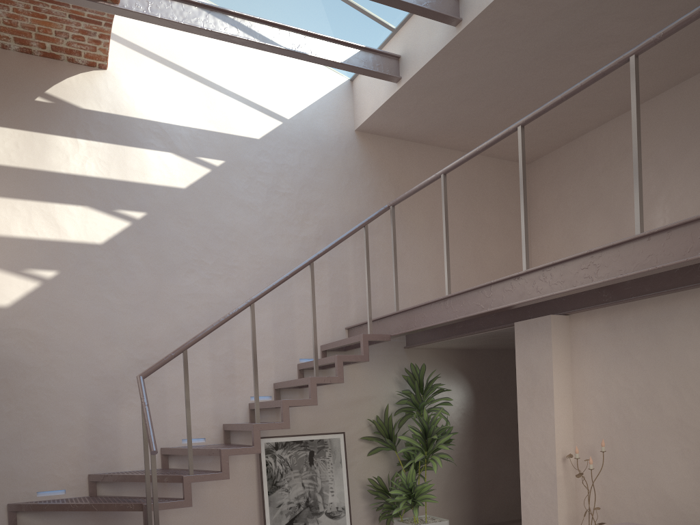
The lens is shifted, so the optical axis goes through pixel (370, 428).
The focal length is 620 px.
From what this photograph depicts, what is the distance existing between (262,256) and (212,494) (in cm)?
230

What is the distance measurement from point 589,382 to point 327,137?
146 inches

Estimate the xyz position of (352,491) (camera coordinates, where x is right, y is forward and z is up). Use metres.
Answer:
(-0.19, 6.37, -0.66)

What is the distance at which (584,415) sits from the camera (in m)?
4.56

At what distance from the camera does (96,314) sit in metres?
5.23

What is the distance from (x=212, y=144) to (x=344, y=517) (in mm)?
3720

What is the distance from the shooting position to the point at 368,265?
5.43 m

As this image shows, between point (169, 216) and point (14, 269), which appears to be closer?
point (14, 269)

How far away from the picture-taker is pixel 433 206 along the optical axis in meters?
6.83

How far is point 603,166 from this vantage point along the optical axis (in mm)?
6498

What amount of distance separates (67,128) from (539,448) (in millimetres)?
4632

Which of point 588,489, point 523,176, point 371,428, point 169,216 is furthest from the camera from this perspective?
point 371,428

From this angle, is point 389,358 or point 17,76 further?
point 389,358

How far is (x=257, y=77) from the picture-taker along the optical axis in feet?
19.3

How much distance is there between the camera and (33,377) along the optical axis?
16.4 feet

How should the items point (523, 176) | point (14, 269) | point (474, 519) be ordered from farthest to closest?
point (474, 519), point (14, 269), point (523, 176)

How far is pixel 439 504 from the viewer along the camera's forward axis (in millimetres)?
6883

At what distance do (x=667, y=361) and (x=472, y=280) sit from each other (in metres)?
3.47

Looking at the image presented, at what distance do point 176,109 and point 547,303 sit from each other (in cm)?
371

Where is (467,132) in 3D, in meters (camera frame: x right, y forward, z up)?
(1.02, 6.52, 3.11)

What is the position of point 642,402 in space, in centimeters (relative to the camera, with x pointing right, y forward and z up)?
(181, 411, 17)

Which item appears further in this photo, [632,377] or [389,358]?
[389,358]

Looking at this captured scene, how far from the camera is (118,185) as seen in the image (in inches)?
209
